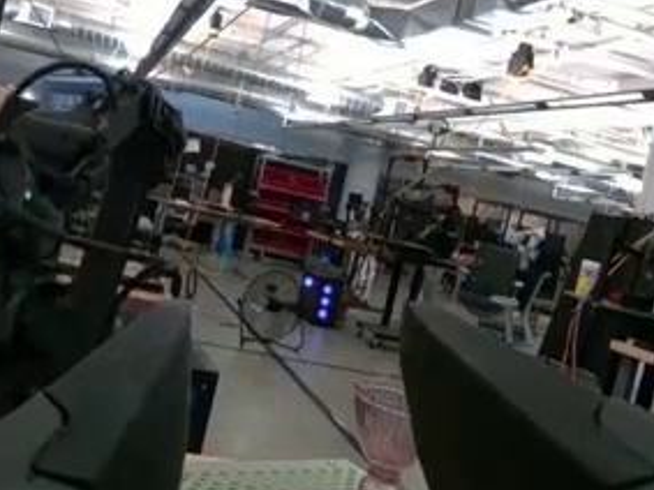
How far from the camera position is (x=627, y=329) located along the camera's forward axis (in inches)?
153.52

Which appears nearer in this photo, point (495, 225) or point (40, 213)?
point (40, 213)

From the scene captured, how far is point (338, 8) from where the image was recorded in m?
5.732

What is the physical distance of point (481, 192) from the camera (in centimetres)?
604.1

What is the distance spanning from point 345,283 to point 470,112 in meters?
1.655

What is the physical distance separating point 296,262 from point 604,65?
271.5cm

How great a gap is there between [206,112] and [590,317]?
3.261m

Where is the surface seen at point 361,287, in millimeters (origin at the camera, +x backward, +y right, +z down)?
(-5989, 253, 327)

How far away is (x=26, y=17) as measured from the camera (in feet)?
17.655

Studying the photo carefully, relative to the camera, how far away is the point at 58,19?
5437mm

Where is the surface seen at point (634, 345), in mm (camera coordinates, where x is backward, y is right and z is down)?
(-3803, 1451, 473)

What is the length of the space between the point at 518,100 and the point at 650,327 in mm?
2553

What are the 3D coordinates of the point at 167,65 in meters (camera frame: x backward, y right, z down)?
(-5.761, -1.263, -1.417)

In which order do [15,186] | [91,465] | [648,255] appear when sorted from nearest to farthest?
[91,465]
[15,186]
[648,255]

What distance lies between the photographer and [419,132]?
6132 mm

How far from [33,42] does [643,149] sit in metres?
4.673

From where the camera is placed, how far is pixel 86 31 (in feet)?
18.059

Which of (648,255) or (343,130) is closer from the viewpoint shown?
(648,255)

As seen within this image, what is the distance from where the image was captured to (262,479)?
55.8 cm

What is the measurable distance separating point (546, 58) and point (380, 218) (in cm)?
173.1

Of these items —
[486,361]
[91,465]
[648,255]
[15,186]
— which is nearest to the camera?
[91,465]

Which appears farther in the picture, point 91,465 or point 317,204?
point 317,204

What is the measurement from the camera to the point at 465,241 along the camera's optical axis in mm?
5902
